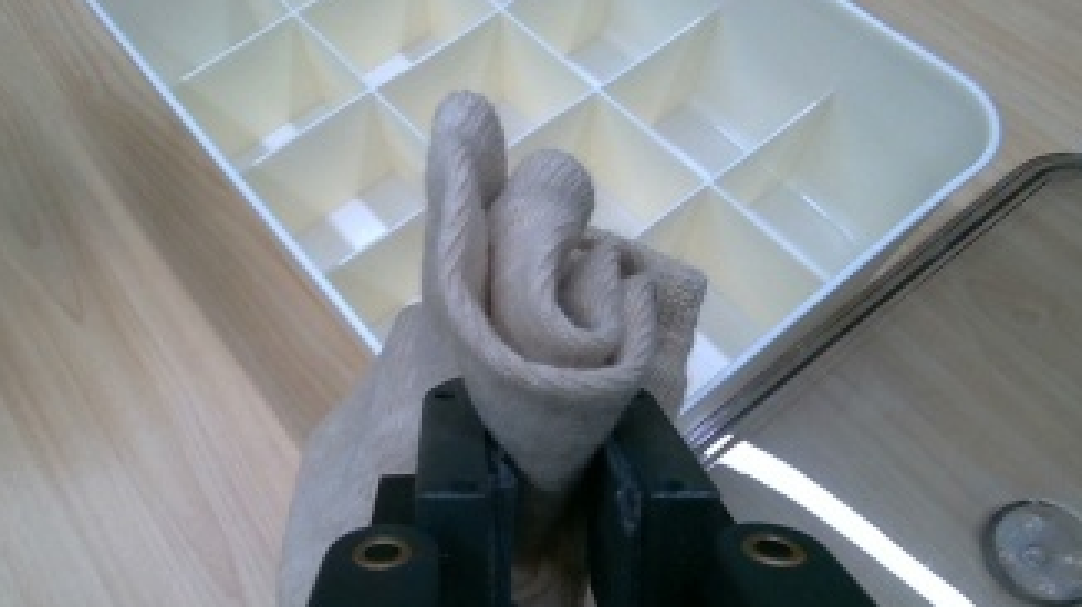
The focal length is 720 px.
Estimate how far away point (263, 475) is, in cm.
27.5
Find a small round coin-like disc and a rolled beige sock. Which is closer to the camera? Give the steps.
Small round coin-like disc: at (1047, 552), depth ≈ 24.0 cm
Rolled beige sock: at (549, 320), depth ≈ 7.8 cm
Comparison: 7.8 < 24.0
Closer: rolled beige sock
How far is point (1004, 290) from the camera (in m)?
0.28
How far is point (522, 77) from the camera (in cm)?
31.0
